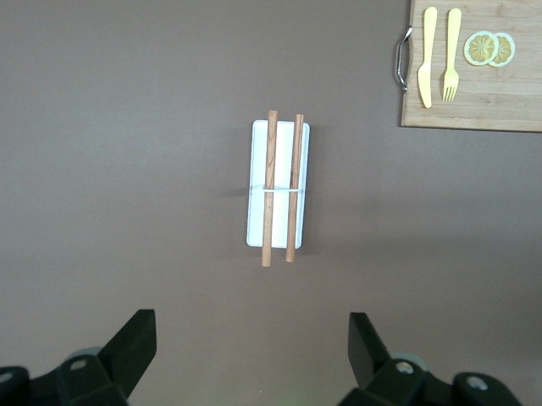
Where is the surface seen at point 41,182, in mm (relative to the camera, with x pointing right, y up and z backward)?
(-444, 47, -621)

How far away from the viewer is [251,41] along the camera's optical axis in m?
0.600

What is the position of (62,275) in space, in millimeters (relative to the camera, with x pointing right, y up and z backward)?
(-418, -136, -644)

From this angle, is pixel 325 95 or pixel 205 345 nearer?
pixel 325 95

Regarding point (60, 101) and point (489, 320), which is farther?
point (489, 320)

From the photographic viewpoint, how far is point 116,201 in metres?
0.629

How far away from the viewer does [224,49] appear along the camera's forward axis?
600 mm

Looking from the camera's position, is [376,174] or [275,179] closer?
[275,179]

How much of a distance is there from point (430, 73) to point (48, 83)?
0.706 metres

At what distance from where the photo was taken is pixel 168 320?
660 mm

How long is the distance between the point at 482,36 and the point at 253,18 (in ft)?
1.391

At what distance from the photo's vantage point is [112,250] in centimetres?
64.1

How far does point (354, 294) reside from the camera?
2.173 ft

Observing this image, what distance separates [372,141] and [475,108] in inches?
7.96

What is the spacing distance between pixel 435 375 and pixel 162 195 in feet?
2.216

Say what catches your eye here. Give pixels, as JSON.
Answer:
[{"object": "white tray", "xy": [279, 183]}]

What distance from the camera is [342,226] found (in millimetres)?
645

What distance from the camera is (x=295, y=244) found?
0.587 meters
